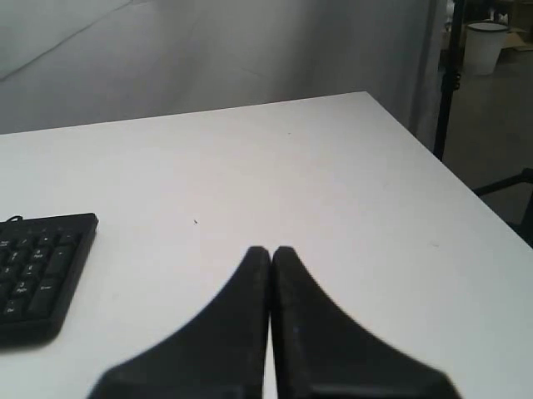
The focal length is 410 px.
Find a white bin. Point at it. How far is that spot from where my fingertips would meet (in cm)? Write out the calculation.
Where the fingertips would meet: at (271, 297), depth: about 12.0 cm
White bin: at (485, 46), depth: about 259.4 cm
Ahead = object depth - fingertip depth = 259.4 - 12.0 = 247.4 cm
Right of the fingertips: about 137.1 cm
Down from the fingertips: about -89.1 cm
Distance = sqrt(ahead^2 + right^2 + down^2) = sqrt(247.4^2 + 137.1^2 + (-89.1)^2) = 296.6 cm
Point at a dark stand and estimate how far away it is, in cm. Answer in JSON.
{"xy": [445, 75], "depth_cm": 89.8}
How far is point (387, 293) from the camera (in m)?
0.332
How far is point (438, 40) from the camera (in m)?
0.812
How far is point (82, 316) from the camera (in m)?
0.328
